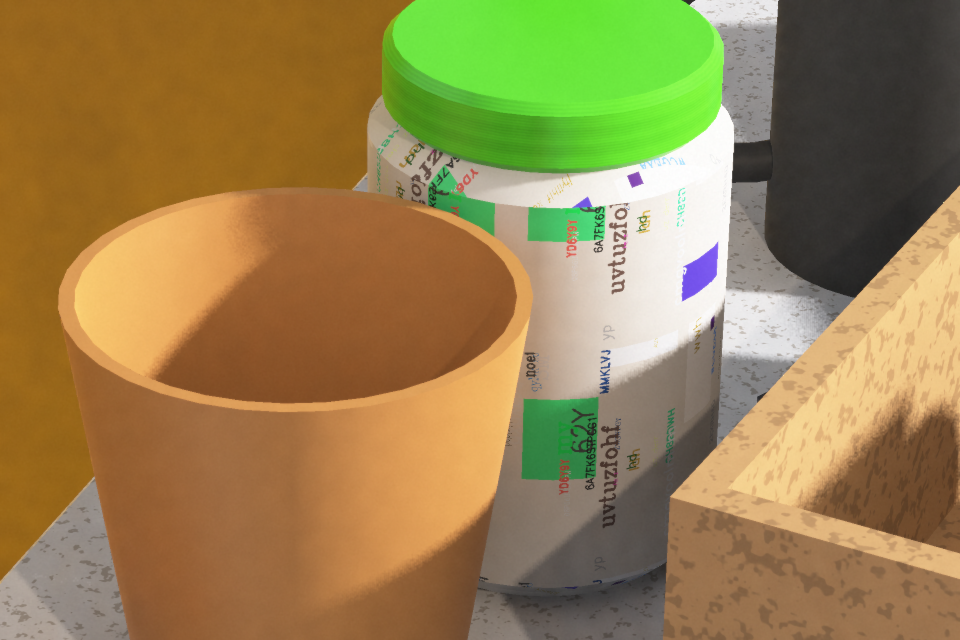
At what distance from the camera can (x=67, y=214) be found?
4.976 ft

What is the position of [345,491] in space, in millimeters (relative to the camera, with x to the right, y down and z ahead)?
(-24, 31, 623)

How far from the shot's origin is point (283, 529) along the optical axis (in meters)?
0.626

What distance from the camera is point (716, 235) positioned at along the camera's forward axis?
70.1 cm

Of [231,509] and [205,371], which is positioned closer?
[231,509]

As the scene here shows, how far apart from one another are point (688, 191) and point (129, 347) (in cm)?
11.3

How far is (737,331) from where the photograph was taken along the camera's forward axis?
2.709 ft

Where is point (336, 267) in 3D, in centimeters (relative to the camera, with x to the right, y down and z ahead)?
(-2.8, -1.0, 68.9)

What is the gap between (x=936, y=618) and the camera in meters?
0.600

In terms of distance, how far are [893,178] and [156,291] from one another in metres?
0.217

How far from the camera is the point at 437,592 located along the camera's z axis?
0.651 meters

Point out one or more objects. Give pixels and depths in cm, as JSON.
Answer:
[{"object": "jar", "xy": [598, 243], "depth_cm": 67.9}]

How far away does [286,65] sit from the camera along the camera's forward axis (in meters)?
1.733

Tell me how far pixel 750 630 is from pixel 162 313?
0.137 m

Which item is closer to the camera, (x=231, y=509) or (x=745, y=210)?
(x=231, y=509)

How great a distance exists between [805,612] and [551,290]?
3.94 inches

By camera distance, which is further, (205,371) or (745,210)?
(745,210)

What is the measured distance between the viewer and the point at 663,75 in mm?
681
